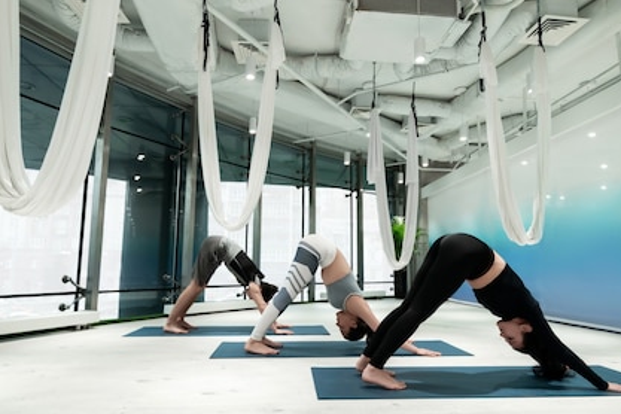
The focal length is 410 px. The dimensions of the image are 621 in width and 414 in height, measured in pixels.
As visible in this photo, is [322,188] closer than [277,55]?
No

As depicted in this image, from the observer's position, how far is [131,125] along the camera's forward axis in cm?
686

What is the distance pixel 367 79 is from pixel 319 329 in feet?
14.0

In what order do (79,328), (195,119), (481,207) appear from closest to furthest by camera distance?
(79,328) → (195,119) → (481,207)

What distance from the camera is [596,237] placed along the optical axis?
18.8ft

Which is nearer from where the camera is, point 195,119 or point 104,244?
point 104,244

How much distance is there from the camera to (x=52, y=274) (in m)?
5.42

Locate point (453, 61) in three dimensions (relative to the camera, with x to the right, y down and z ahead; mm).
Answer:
(2062, -2088, 6001)

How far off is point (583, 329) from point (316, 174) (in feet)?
21.0

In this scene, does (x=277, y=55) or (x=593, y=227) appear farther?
(x=593, y=227)

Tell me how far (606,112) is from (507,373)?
439 cm

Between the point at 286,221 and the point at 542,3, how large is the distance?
6.13 m

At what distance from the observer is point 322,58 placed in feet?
20.5

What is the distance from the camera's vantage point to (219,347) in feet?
12.5

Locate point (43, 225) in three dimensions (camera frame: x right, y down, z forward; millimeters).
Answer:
(-3548, 252, 5511)

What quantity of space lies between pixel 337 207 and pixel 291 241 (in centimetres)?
183

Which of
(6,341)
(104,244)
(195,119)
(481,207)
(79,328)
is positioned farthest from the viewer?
(481,207)

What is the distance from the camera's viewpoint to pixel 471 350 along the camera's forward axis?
379 cm

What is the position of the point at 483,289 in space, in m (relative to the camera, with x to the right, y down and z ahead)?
(1.03, 0.50, 2.46)

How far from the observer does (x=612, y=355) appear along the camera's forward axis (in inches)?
147

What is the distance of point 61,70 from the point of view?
228 inches

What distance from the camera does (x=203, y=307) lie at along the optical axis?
272 inches

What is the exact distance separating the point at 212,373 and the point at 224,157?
20.7 feet
